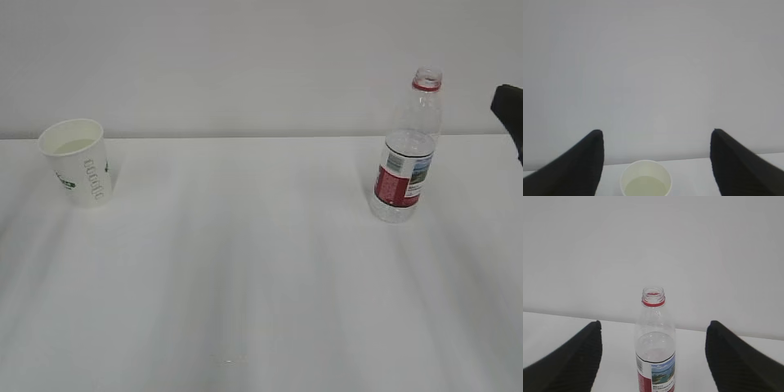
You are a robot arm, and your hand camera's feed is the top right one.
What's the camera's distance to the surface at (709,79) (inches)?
18 in
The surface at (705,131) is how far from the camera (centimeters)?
53 cm
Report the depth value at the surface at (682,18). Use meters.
0.39 m
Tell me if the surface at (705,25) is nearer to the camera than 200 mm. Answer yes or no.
no
